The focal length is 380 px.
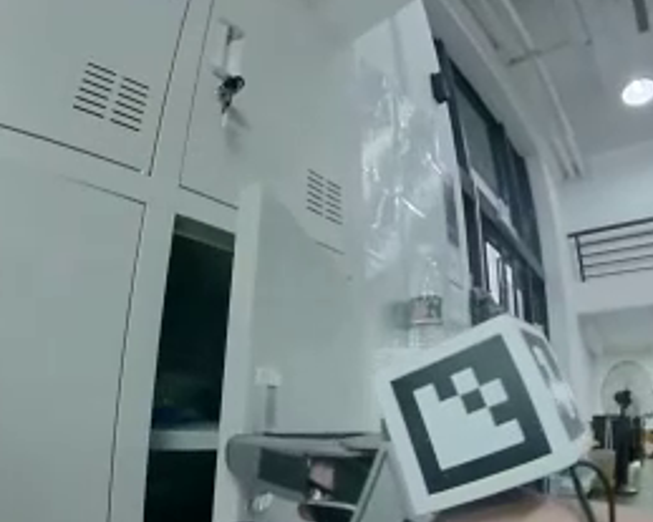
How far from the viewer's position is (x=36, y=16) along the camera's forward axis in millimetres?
283

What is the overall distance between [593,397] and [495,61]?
4.401 metres

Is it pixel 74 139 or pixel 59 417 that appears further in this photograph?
pixel 74 139

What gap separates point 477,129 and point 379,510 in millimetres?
4790

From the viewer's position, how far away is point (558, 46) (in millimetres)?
4354

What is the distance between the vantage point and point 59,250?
0.256m

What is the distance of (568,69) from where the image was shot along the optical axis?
4.647m

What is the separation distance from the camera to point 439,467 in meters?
0.136

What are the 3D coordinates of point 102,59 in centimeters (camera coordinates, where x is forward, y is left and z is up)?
(32.6, 20.9, 21.0)

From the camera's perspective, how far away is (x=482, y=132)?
14.655ft

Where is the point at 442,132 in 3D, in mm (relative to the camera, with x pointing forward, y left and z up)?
(2281, -686, 762)

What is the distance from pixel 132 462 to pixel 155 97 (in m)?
0.353

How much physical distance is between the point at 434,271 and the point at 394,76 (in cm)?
155.9

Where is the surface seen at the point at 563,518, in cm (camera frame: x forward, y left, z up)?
(13.8, -11.2, -10.8)

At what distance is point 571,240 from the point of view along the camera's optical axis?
572.3cm

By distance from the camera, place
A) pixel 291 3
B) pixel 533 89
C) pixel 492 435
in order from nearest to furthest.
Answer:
pixel 492 435 < pixel 291 3 < pixel 533 89

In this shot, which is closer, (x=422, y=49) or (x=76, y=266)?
(x=76, y=266)

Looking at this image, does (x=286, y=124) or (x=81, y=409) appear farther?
(x=286, y=124)

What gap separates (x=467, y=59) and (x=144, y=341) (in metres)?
4.808

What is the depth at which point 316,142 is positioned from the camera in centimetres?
54.4

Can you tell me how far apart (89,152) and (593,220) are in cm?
684.5

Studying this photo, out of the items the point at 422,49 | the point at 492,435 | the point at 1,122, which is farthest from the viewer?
the point at 422,49

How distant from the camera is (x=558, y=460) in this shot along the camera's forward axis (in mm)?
121
